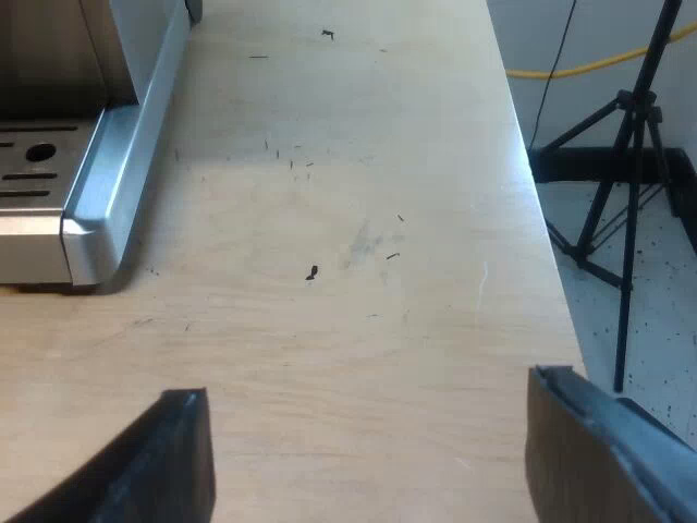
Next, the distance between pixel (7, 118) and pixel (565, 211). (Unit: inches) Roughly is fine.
49 inches
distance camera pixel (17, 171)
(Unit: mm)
417 millimeters
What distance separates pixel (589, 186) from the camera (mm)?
1529 millimeters
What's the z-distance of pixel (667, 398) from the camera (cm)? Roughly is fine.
120 centimeters
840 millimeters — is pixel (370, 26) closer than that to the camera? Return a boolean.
true
